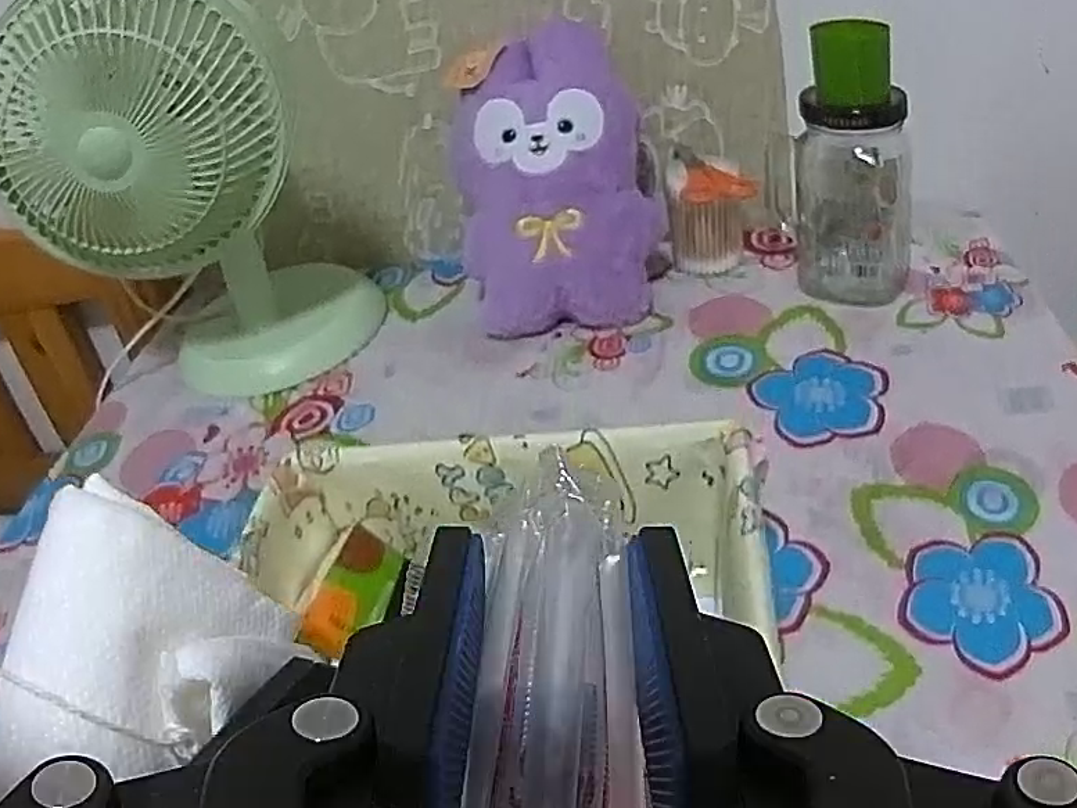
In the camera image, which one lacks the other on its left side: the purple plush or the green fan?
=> The green fan.
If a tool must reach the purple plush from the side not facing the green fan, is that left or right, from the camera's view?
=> Right.
